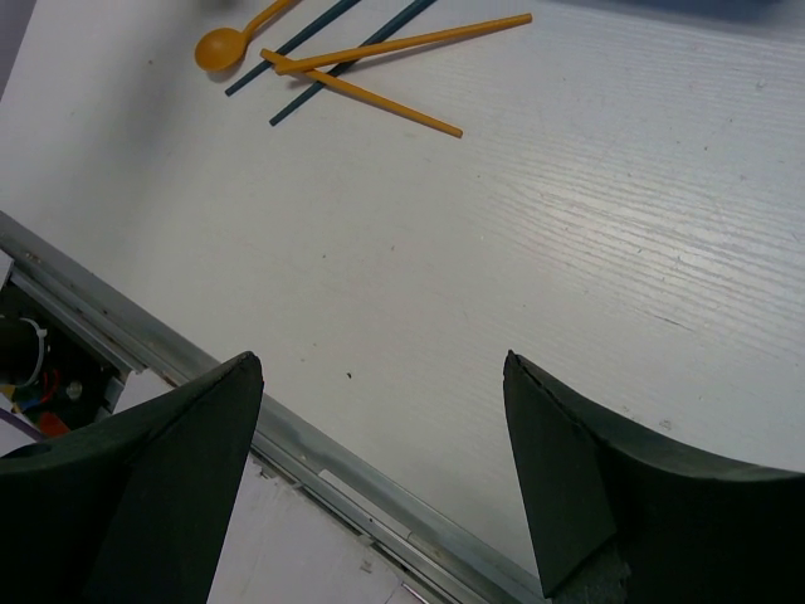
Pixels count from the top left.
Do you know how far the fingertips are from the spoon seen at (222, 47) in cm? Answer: Looks like 38.3 cm.
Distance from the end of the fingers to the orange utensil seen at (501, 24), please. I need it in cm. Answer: I estimate 26.4 cm.
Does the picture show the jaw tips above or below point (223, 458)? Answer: In the picture, the jaw tips are above point (223, 458).
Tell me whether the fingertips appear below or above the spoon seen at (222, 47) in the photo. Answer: In the photo, the fingertips are below the spoon seen at (222, 47).
